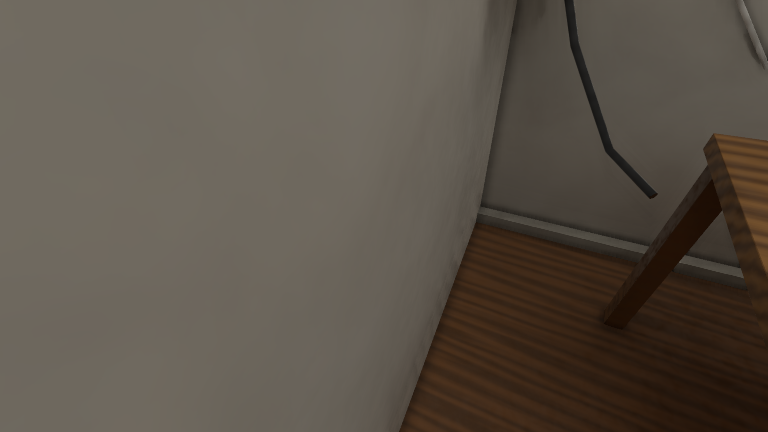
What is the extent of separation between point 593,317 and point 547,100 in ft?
2.65

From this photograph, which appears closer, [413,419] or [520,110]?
[413,419]

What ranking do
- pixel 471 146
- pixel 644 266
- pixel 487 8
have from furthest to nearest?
pixel 644 266 → pixel 471 146 → pixel 487 8

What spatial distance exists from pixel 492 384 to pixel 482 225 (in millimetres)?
729

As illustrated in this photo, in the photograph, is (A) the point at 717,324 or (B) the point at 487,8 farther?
(A) the point at 717,324

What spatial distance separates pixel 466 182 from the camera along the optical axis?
106.5 centimetres

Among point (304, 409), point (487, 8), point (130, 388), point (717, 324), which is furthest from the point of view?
point (717, 324)

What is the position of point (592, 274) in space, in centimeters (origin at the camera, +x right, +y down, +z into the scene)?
(84.8, 23.8, 143.4)

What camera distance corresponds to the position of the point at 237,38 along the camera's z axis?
7.09 inches

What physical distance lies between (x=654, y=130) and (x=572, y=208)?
1.376 feet

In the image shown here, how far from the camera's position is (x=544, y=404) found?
43.36 inches

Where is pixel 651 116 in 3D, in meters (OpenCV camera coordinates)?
(0.868, -0.323, 1.144)

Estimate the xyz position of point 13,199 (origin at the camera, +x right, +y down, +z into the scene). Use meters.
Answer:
(-0.121, -0.005, 0.116)

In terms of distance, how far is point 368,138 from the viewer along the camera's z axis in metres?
0.35

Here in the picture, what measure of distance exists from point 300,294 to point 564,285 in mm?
1371

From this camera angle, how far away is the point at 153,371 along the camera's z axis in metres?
0.18

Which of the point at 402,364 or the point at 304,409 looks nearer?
the point at 304,409

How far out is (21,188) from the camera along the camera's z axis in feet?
0.38

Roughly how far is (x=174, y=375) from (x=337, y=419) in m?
0.35

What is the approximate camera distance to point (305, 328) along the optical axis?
330mm

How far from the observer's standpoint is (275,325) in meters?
0.28

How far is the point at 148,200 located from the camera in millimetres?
158

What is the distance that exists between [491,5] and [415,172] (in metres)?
0.47
